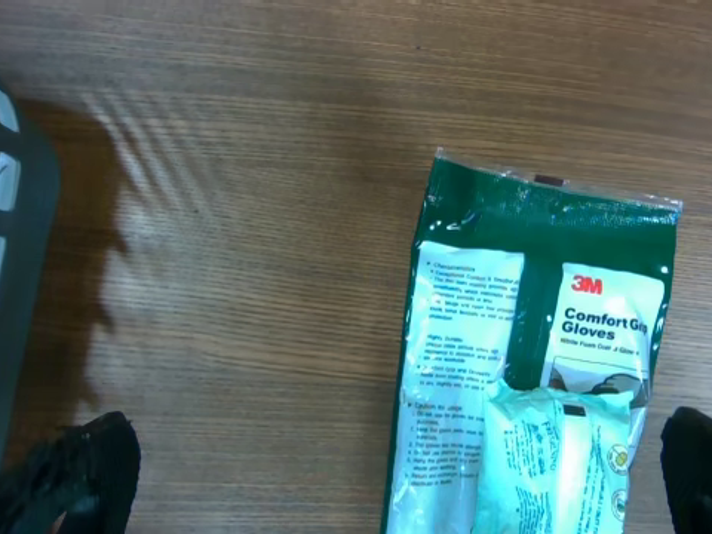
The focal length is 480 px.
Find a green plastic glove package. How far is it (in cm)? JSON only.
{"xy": [545, 252], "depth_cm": 23.5}
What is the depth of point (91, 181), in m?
0.23
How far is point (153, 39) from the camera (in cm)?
23.7
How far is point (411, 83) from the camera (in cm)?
25.1
